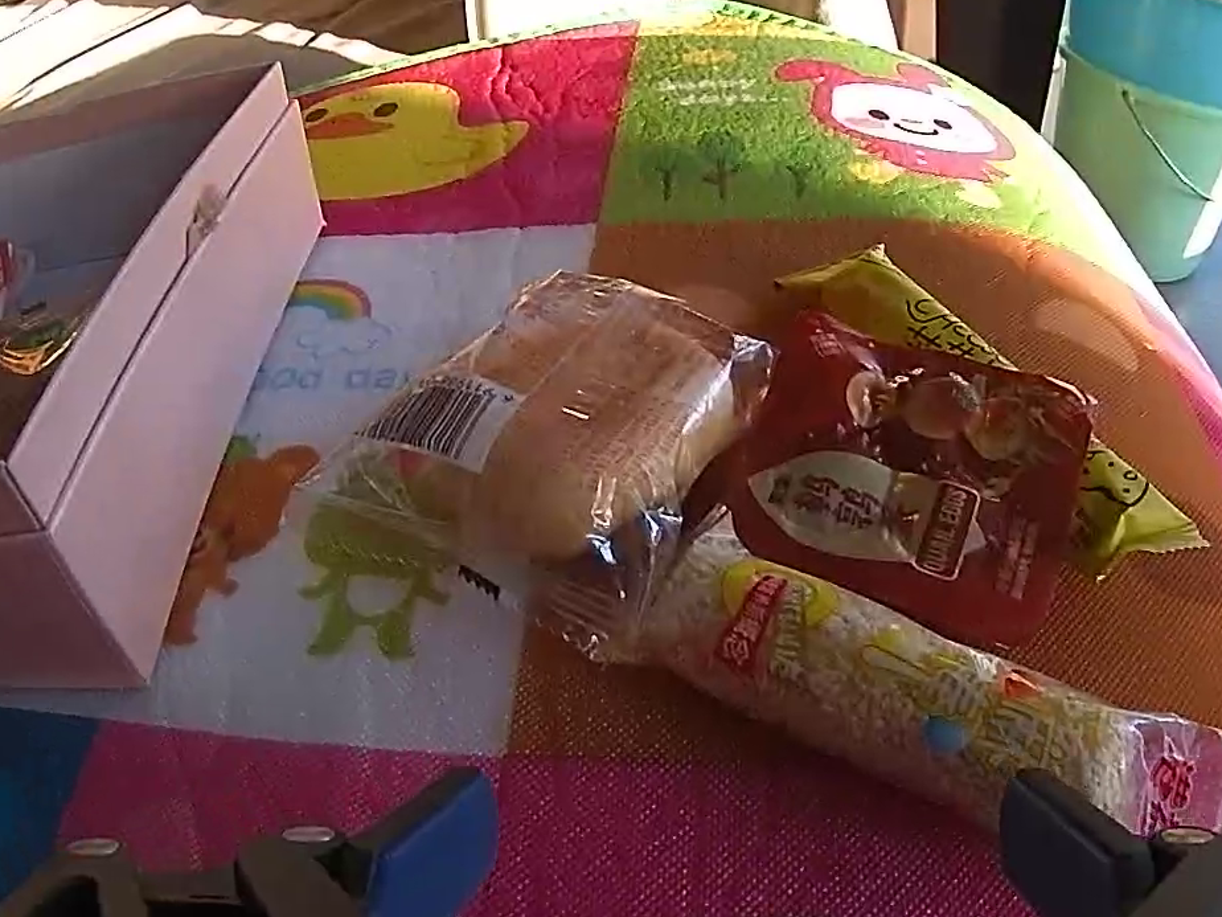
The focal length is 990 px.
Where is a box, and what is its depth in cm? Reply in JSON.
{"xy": [111, 450], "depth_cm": 18.0}
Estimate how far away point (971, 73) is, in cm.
116.7
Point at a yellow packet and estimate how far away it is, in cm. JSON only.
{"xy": [905, 305], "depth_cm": 25.5}
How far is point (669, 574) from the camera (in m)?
0.195
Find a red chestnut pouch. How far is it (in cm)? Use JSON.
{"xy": [918, 477], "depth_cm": 21.8}
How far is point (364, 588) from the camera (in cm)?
21.5
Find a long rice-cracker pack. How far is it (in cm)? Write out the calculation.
Position in the image: (931, 701)
Edge pixels: (932, 800), (989, 655)
Size in the image = √((989 − 932)² + (800 − 655)²) = 156 px
Real size ≈ 2.8 cm
Distance from the camera = focal length × real size ÷ size in the image = 990 × 2.8 ÷ 156 = 17.8 cm
